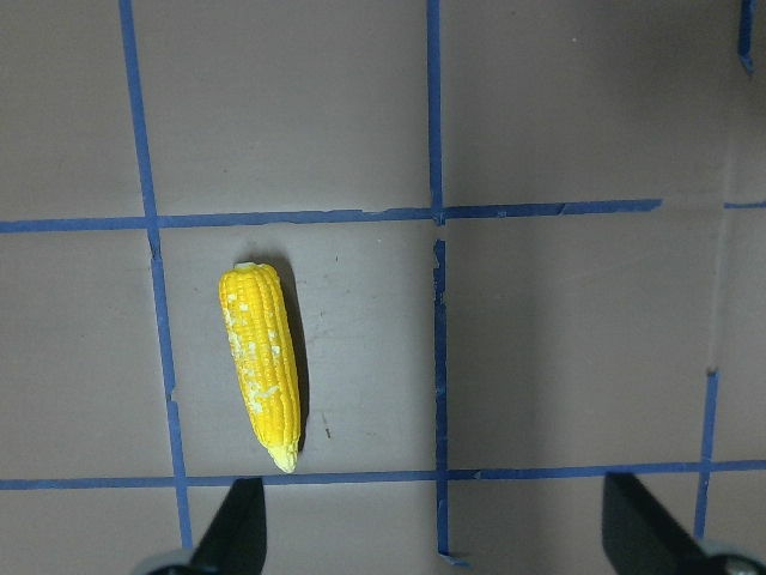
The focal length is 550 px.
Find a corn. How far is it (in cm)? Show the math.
Pixel: (248, 288)
Endpoints: (238, 374), (295, 361)
Size in the image = √((295 - 238)² + (374 - 361)²) = 58 px
True size ≈ 4.6 cm
Depth = focal length × true size / size in the image = 550 × 4.6 / 58 = 43.6 cm
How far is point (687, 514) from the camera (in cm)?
51.3
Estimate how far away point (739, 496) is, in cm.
50.9
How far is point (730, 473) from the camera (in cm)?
50.5
